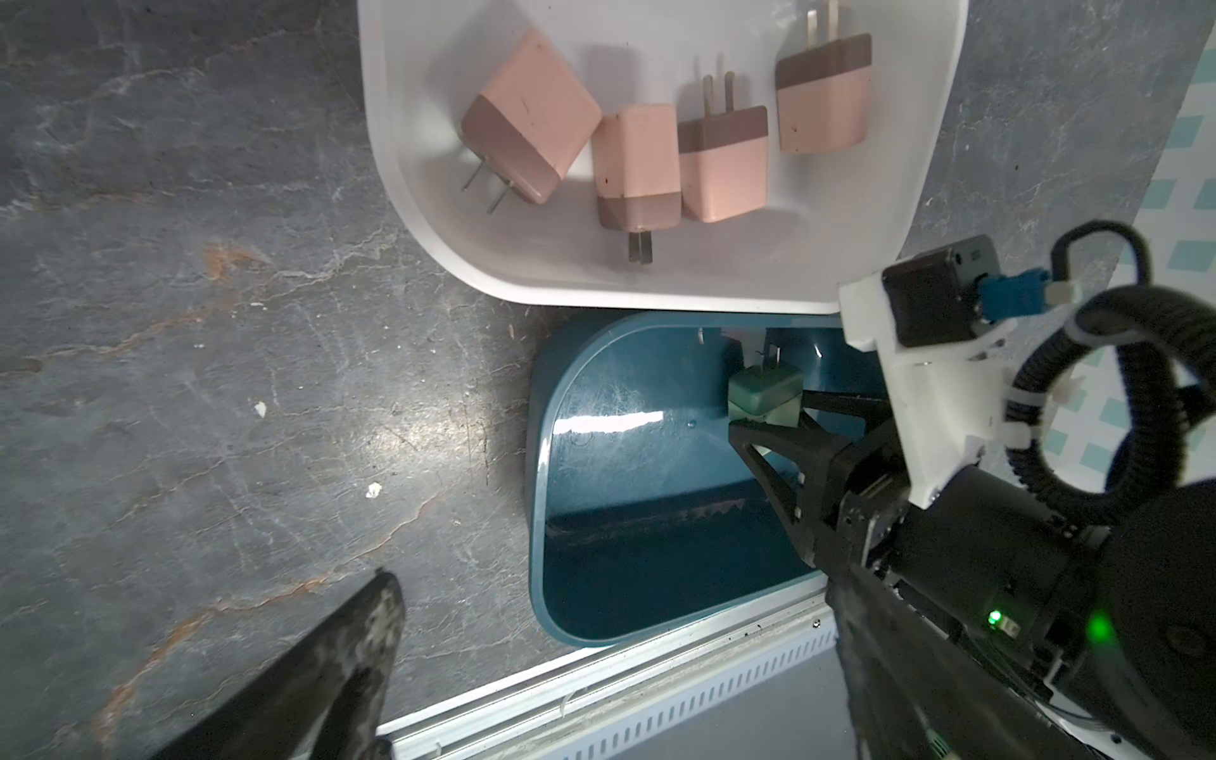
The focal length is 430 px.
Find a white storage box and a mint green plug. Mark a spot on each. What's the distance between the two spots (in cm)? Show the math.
White storage box: pixel (421, 217), depth ≈ 12.8 cm
Mint green plug: pixel (763, 390), depth ≈ 25.2 cm
Difference across the image ≈ 15.7 cm
Depth difference = 25.2 − 12.8 = 12.4 cm
Straight-line distance = √(difference across the image² + depth difference²) = √(15.7² + 12.4²) = 20.0 cm
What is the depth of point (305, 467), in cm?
19.7
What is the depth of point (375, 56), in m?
0.114
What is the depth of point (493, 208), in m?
0.179
